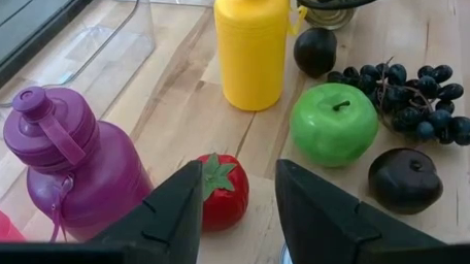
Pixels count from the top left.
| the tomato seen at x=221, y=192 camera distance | 11 in. |
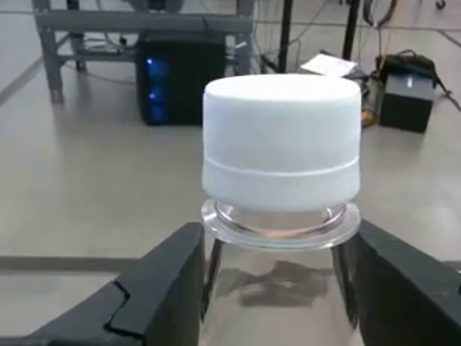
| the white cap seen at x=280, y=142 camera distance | 4 in. |
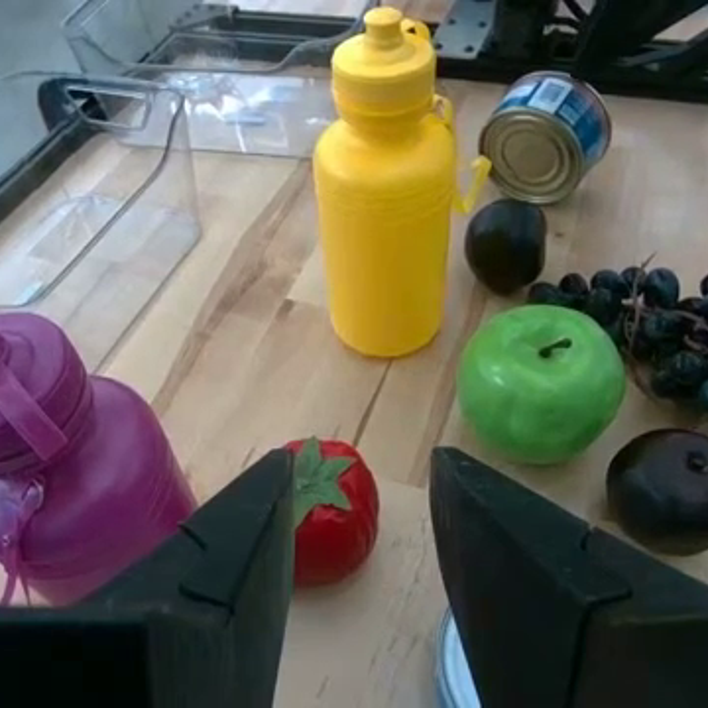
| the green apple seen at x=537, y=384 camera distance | 12 in. |
